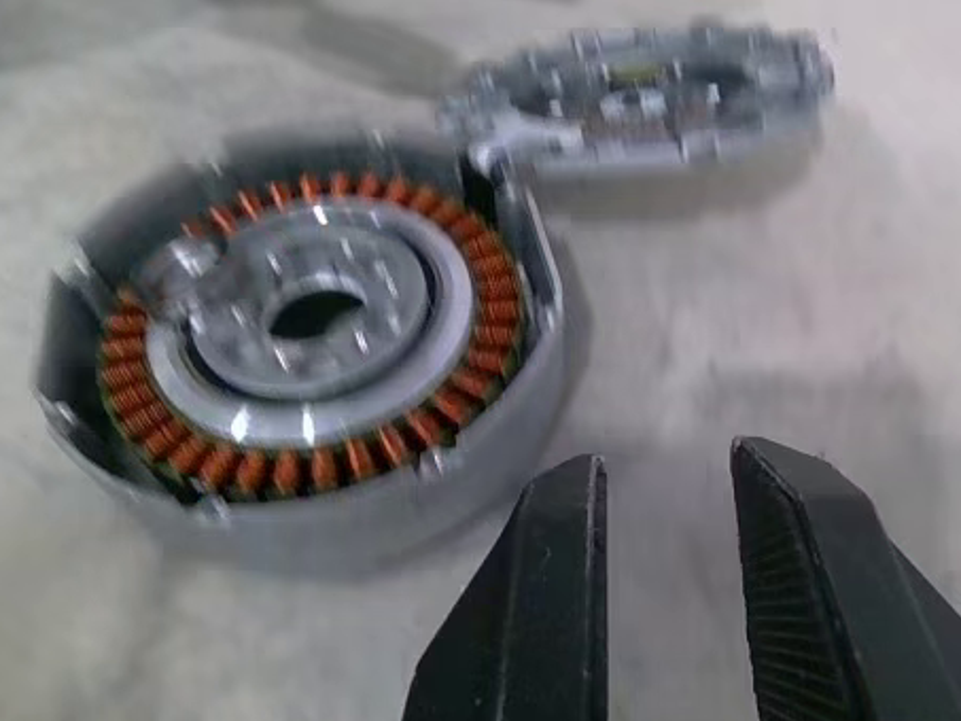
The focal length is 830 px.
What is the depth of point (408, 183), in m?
0.176
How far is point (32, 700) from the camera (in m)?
0.132
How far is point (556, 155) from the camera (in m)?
0.166
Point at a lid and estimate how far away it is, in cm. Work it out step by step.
Pixel: (612, 102)
Opposite edges: (441, 116), (832, 82)
Size in pixels = √((832 − 441)² + (116 − 82)²) = 392 px
Actual size ≈ 8.9 cm
Depth = focal length × actual size / size in pixels = 830 × 8.9 / 392 = 18.8 cm
